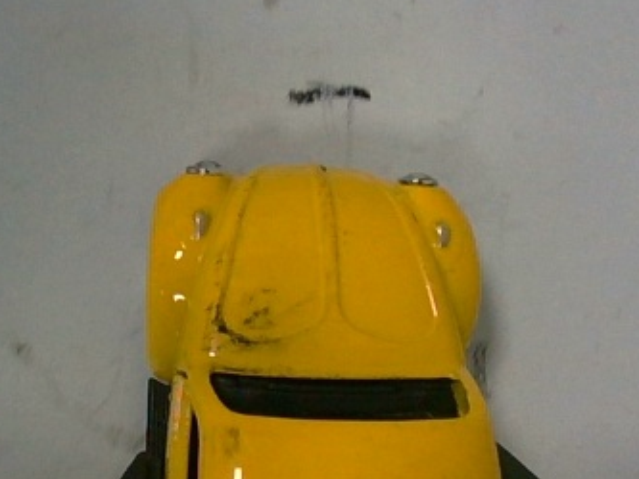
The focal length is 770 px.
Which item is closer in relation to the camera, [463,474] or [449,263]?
[463,474]

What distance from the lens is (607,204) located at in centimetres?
14.7

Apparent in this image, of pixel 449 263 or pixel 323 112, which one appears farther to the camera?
pixel 323 112

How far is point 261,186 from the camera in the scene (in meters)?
0.103

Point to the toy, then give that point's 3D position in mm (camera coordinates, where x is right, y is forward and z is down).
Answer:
[325,462], at (1, 79, 23)

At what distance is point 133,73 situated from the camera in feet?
0.432

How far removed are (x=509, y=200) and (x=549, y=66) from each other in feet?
0.098

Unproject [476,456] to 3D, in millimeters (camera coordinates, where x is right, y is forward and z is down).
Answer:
(17, 85, 24)

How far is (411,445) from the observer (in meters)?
0.083

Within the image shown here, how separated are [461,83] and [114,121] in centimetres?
6.4

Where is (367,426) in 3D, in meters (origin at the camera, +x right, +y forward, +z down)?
(0.005, 0.083, 0.020)

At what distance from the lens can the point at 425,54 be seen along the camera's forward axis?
14.7 cm

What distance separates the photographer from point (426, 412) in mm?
88

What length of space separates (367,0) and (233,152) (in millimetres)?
41

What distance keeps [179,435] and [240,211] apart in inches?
1.20

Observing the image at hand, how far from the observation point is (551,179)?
0.145m

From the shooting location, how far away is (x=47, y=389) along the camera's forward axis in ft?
0.364

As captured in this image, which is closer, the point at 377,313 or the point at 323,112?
the point at 377,313
